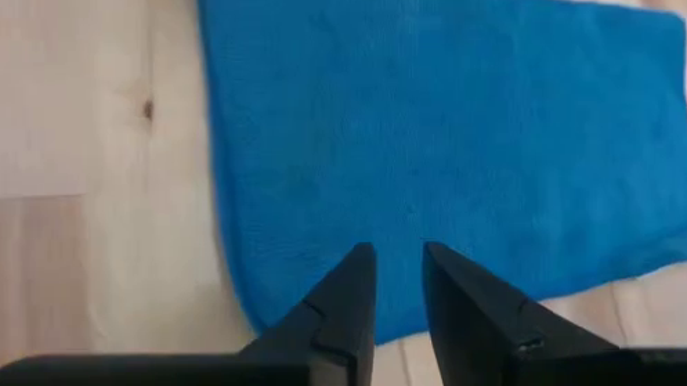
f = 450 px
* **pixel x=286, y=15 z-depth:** 16cm
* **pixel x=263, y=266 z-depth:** 14cm
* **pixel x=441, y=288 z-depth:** 9cm
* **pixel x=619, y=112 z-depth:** 24cm
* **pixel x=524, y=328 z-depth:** 6cm
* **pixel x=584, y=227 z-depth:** 21cm
